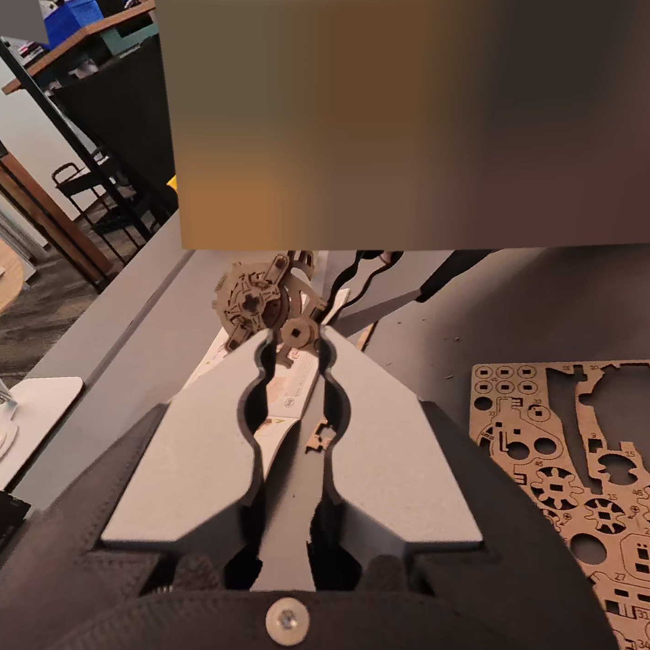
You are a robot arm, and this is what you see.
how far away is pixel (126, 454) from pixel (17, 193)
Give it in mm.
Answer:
2999 mm or so.
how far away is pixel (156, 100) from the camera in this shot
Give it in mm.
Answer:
Estimated at 1067 mm.
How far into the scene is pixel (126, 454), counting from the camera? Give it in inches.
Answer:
2.9 in.
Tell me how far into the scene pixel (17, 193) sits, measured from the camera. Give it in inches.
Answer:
I'd estimate 89.1 in.
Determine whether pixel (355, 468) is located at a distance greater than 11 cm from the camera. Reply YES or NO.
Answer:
NO
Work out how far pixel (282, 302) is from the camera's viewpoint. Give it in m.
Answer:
Roughly 0.176 m from the viewpoint.
